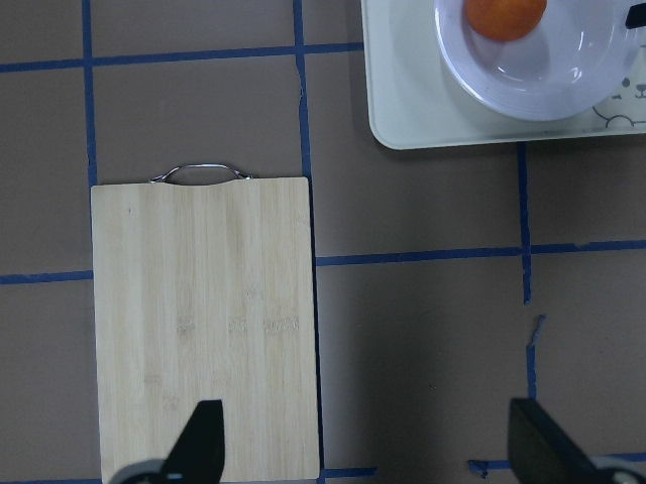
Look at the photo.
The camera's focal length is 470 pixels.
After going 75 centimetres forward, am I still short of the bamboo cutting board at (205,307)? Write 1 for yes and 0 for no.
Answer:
0
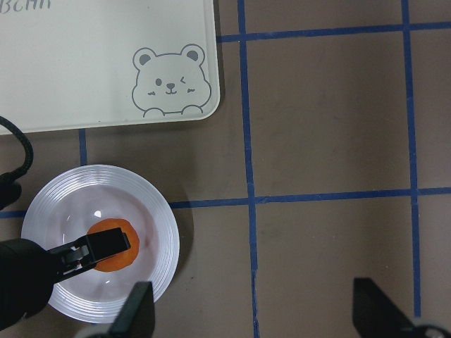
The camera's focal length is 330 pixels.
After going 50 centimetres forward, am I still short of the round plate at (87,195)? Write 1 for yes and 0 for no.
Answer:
0
